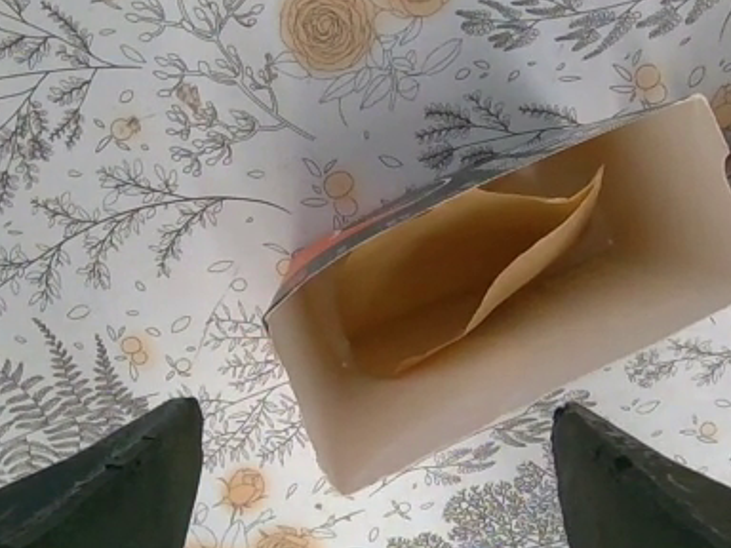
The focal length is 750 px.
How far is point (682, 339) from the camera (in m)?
0.34
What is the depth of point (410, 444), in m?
0.21
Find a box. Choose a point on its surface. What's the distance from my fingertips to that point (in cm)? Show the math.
Where the fingertips would meet: at (373, 417), depth ≈ 14.9 cm
Box: at (667, 255), depth ≈ 24.8 cm
Ahead = object depth − fingertip depth = 24.8 − 14.9 = 9.9 cm
Right of the fingertips ≈ 9.7 cm
Down from the fingertips ≈ -4.1 cm
Distance = √(ahead² + right² + down²) = √(9.9² + 9.7² + (-4.1)²) = 14.5 cm
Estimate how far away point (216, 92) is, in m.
0.31
